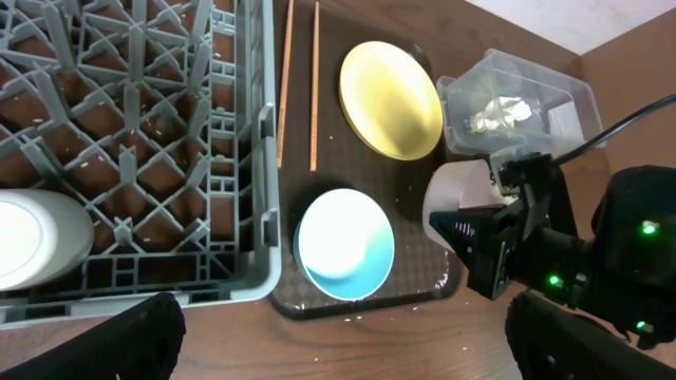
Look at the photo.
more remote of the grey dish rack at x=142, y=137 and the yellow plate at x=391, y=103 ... yellow plate
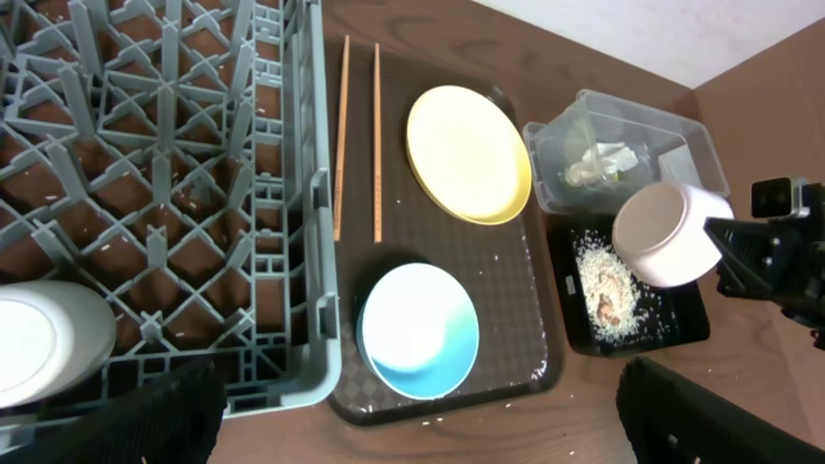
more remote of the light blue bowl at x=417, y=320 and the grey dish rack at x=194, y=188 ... light blue bowl
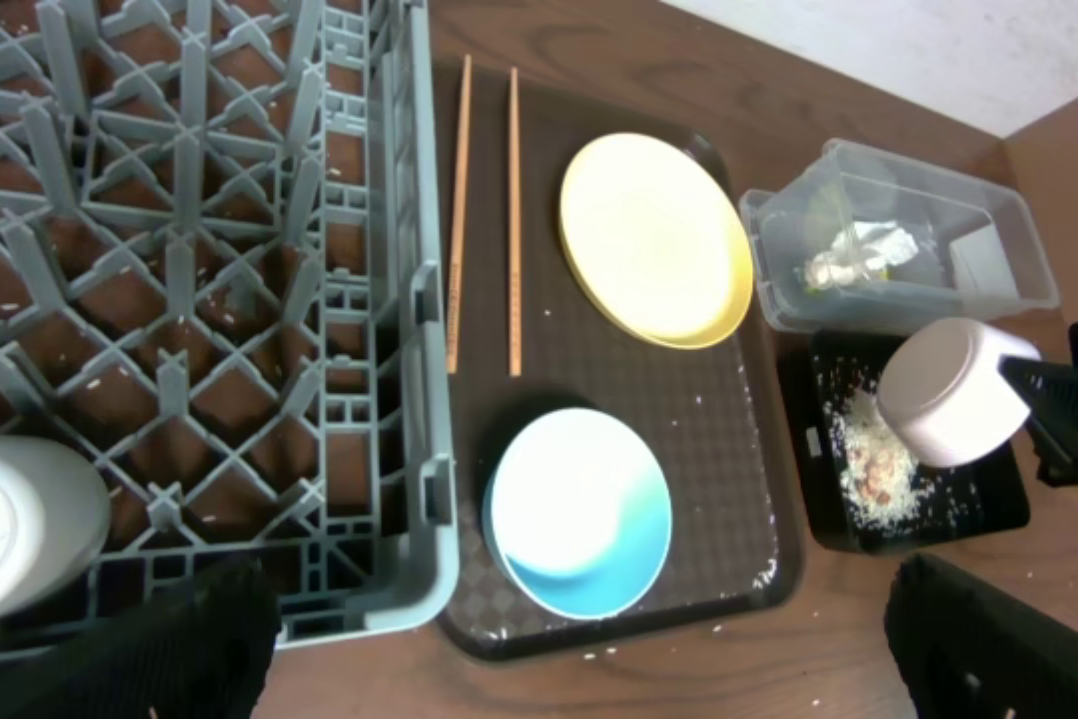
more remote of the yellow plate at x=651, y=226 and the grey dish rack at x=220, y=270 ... yellow plate
